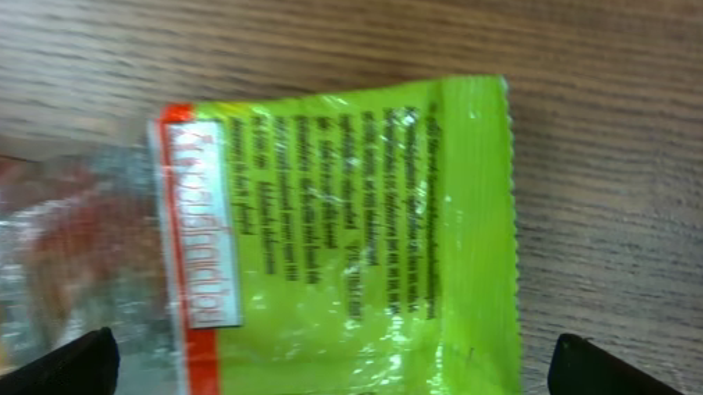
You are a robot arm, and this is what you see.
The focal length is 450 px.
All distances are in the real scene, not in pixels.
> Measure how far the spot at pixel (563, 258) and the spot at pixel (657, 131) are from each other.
Around 1.6 in.
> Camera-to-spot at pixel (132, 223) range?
Around 4.8 in.
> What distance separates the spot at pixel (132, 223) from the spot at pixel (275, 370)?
Around 2.2 in.
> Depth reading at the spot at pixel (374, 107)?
Around 4.2 in.
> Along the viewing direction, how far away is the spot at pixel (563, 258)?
Around 4.9 in.
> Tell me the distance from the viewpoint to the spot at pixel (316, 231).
Around 4.4 in.
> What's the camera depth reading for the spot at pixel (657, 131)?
Around 4.7 in.
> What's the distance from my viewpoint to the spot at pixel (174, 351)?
Around 4.8 in.
